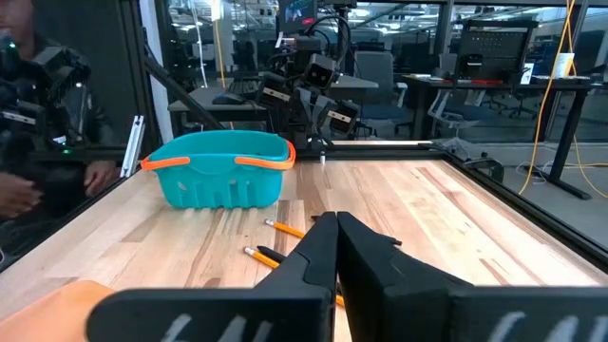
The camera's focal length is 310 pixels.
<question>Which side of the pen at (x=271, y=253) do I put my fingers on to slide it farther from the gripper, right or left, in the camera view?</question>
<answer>Right</answer>
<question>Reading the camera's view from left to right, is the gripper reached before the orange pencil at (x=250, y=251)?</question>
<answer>No</answer>
